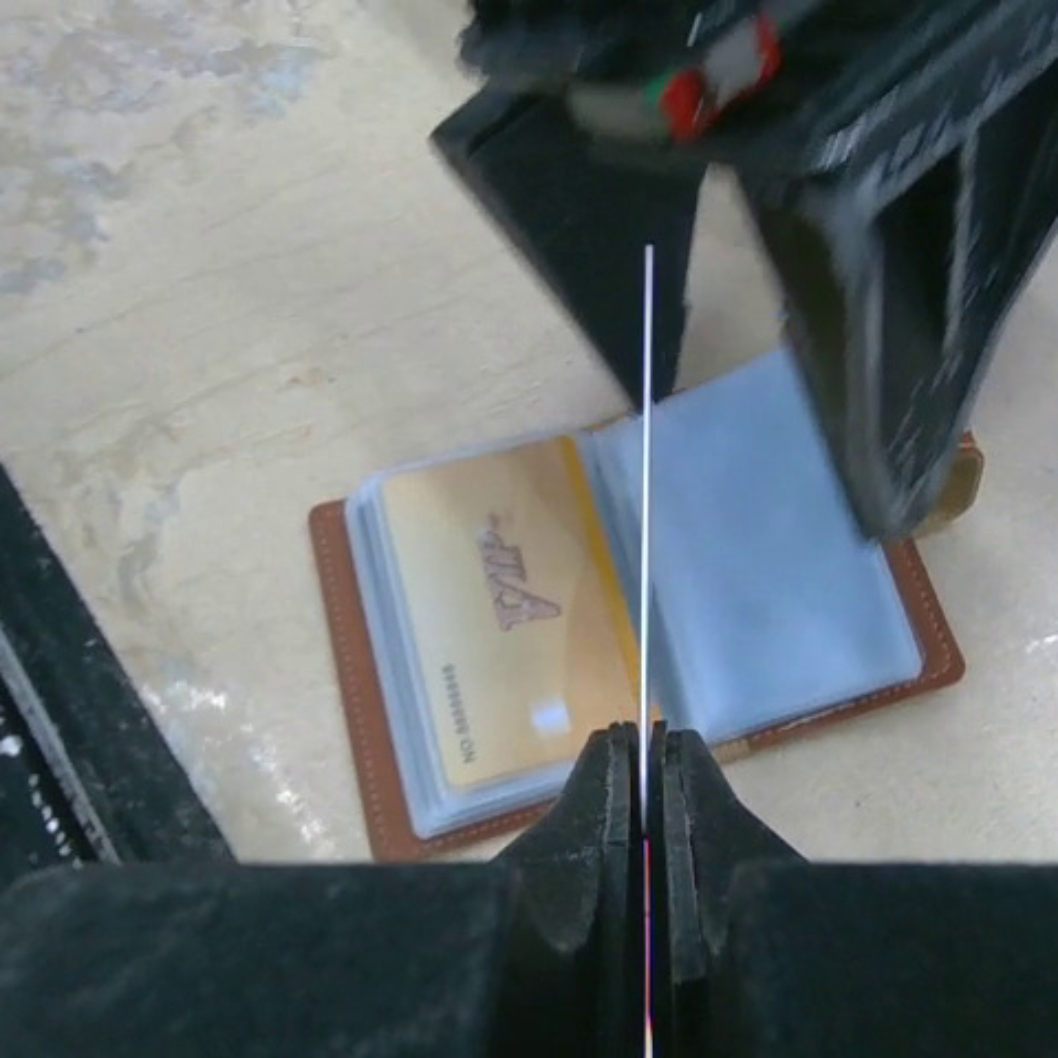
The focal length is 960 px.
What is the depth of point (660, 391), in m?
0.25
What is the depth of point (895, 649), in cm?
23.1
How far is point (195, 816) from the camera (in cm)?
25.7
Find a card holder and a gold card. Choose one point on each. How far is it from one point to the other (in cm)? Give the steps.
Card holder: at (799, 618), depth ≈ 23.9 cm
Gold card: at (519, 618), depth ≈ 24.5 cm
Gap in the image plane ≈ 7.1 cm
Depth gap = 24.5 - 23.9 = 0.6 cm
Straight-line distance = √(gap in the image plane² + depth gap²) = √(7.1² + 0.6²) = 7.1 cm
